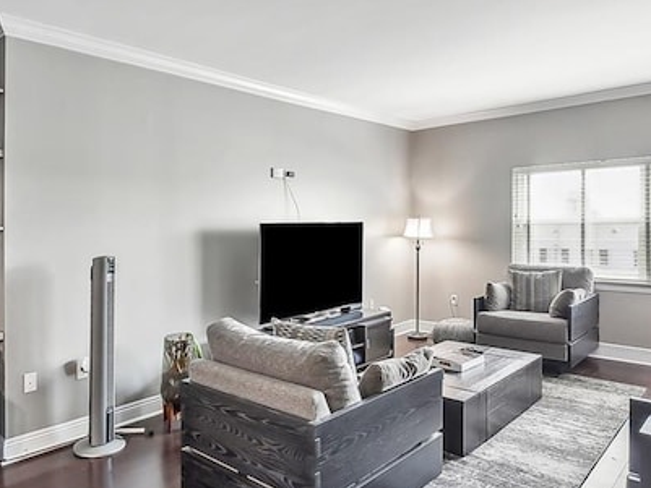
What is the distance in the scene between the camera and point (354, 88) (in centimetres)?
482

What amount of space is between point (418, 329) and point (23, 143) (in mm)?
4888

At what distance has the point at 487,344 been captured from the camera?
512cm

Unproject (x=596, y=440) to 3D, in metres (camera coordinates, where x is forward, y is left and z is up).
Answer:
(3.44, -1.68, -1.22)

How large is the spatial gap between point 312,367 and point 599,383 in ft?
11.5

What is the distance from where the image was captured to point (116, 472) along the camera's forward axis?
2843 mm

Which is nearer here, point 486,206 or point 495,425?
point 495,425

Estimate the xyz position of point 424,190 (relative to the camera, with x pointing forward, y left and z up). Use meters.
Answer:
(6.63, -1.22, 0.67)

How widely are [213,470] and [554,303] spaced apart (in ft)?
12.1

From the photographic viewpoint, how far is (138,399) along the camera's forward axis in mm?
3629

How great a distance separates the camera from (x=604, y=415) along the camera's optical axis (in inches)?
152

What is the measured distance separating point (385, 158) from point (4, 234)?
14.2ft

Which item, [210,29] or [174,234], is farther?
[174,234]

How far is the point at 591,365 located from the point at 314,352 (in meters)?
4.06

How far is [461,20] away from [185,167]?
2.19 m

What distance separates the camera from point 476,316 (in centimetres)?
520

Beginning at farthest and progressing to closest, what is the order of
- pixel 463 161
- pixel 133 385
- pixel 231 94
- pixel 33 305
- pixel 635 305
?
pixel 463 161
pixel 635 305
pixel 231 94
pixel 133 385
pixel 33 305

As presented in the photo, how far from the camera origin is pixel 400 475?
2.41 meters

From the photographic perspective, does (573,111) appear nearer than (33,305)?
No

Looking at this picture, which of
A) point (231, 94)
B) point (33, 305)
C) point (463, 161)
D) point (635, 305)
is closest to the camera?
point (33, 305)

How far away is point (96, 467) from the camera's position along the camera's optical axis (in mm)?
2896

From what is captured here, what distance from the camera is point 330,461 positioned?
1991 millimetres

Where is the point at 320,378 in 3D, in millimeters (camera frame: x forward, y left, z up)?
(2084, 25, -536)
